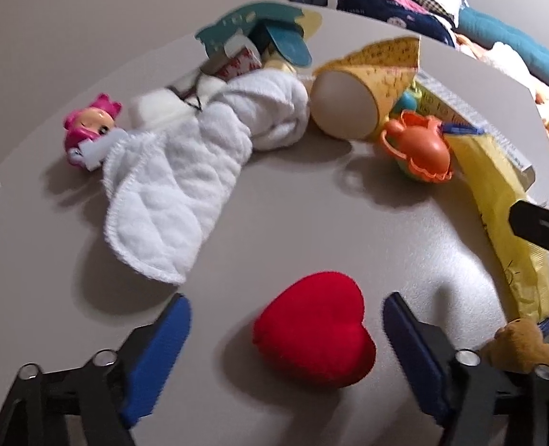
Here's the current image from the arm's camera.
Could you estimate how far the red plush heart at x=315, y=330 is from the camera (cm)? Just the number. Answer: 10.0
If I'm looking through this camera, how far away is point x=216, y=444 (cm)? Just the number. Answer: 9.2
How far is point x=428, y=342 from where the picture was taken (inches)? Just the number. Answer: 3.0
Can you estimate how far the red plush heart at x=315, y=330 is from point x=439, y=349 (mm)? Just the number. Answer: 44
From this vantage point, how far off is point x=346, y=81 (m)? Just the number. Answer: 0.160
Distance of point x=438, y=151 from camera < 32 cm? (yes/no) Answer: Yes.
